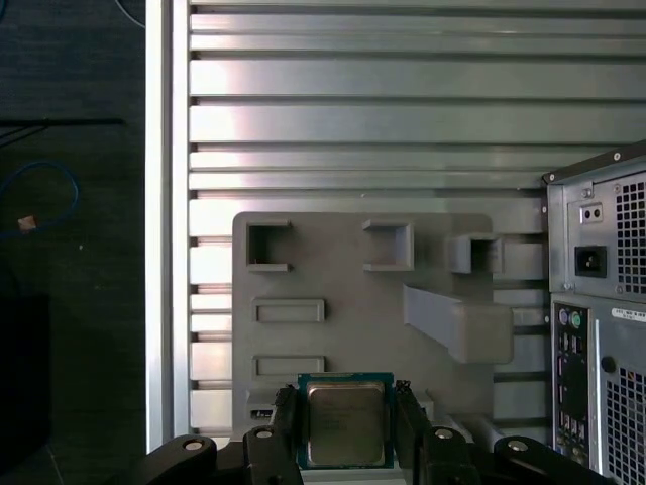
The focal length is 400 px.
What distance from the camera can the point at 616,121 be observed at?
34.9cm

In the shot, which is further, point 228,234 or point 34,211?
point 34,211

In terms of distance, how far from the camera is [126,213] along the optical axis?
118.4cm

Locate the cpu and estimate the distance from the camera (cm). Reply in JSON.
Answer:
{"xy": [346, 424], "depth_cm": 14.9}

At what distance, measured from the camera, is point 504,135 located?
34.5 centimetres

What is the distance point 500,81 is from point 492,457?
0.33 metres

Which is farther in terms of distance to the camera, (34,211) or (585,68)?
(34,211)

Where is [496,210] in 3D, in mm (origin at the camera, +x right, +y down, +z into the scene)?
(149, -32, 343)

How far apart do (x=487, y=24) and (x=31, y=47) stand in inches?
54.62

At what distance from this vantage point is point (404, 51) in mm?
344

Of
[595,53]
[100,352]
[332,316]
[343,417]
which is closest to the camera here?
[343,417]

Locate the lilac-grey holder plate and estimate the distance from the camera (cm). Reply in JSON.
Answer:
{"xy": [333, 274], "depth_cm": 33.0}

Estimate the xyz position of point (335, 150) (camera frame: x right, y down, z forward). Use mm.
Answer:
(11, -83, 340)

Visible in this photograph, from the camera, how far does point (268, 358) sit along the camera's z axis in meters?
0.32

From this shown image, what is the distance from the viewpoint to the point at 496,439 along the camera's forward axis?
0.30 meters

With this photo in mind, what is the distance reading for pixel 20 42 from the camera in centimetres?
119.0

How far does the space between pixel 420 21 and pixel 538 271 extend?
0.24m

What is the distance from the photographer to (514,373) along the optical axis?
34.1 centimetres
